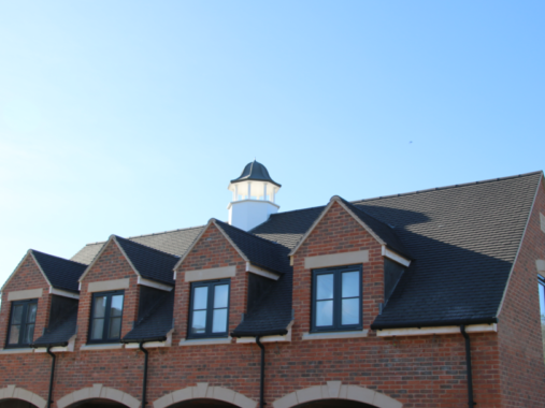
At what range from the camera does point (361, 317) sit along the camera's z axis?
14.5 metres

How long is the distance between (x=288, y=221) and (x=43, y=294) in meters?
8.81

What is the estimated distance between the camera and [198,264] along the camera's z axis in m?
17.8

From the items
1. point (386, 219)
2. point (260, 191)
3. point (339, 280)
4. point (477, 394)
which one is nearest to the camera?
point (477, 394)

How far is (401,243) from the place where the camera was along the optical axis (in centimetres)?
1671

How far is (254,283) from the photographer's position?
17280mm

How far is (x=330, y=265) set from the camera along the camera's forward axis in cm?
1550

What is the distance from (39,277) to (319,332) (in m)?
11.4

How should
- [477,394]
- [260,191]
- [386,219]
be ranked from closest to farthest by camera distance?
[477,394]
[386,219]
[260,191]

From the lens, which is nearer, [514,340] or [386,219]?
[514,340]

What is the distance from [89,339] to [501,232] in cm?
1255

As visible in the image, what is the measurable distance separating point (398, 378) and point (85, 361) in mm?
10152

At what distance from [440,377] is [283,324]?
421 centimetres

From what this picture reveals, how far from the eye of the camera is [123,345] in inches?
714

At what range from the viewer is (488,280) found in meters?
13.8

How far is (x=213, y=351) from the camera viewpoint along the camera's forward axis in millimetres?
16460

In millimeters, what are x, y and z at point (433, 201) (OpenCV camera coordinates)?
(4920, -80, 18830)

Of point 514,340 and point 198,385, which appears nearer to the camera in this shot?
point 514,340

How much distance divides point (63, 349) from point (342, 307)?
9.41m

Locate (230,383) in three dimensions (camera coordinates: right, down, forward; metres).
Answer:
(-1.08, 4.63, 15.85)

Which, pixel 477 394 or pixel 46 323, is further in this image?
pixel 46 323

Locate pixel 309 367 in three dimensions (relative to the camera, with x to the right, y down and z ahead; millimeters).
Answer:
(874, 3919, 14741)

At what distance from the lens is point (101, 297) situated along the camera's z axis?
65.0 feet
